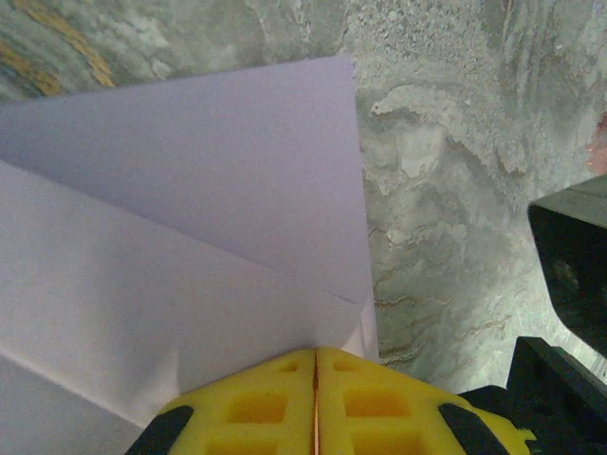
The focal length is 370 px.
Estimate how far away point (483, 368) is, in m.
0.18
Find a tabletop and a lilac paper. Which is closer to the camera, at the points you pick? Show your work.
Tabletop: at (446, 190), depth ≈ 12.8 cm
Lilac paper: at (190, 237), depth ≈ 6.4 cm
Depths: 6.4 < 12.8
Closer to the camera: lilac paper
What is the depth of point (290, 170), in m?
0.08
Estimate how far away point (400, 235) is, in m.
0.11
